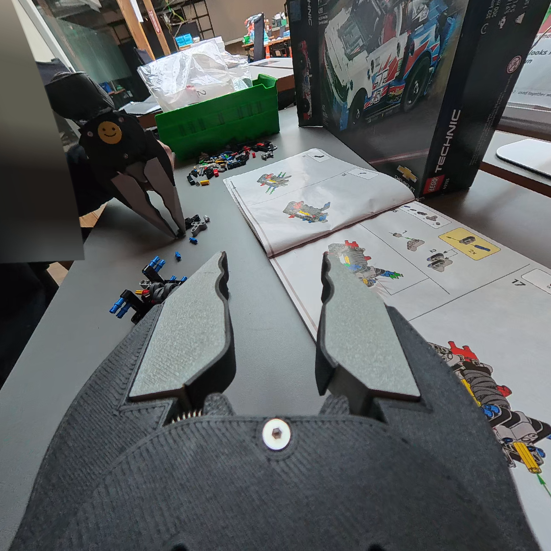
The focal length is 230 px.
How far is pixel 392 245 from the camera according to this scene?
0.23 metres

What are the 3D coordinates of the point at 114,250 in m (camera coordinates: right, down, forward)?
(-0.244, -0.038, 0.350)

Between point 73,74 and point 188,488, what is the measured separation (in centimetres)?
31.5

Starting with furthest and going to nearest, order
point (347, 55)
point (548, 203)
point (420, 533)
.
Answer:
1. point (347, 55)
2. point (548, 203)
3. point (420, 533)

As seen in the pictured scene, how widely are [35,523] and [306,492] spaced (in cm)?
4.9

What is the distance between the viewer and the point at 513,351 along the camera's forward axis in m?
0.15

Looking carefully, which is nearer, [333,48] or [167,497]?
[167,497]

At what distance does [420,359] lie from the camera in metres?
0.07

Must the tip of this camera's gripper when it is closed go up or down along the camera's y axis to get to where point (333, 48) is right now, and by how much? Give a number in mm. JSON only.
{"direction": "up", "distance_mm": 376}

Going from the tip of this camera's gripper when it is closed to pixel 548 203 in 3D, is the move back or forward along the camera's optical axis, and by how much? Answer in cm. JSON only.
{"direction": "forward", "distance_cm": 8.5}

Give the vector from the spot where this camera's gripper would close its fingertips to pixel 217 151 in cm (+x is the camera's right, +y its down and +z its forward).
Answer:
(-14.5, -29.8, 42.7)

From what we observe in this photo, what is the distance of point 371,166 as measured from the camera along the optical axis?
1.208ft

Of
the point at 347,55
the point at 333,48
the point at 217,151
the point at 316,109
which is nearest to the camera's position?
the point at 347,55

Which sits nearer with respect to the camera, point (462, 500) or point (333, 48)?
point (462, 500)

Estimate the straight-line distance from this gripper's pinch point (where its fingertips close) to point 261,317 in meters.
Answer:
0.08

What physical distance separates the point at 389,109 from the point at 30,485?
49.1cm

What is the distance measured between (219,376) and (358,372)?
4.1 cm

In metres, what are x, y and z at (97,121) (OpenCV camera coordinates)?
(-0.215, -0.186, 0.279)

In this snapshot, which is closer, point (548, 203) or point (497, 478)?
point (497, 478)

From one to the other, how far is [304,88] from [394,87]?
1.048ft

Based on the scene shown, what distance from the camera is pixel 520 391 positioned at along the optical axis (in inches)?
5.33

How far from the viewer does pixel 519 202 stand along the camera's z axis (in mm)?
248

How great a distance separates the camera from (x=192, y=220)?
1.148 feet

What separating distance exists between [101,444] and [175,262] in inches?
10.46

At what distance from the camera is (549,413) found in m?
0.13

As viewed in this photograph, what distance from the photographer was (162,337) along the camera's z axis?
0.08 meters

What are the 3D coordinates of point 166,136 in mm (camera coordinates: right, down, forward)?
(-250, -319, 531)
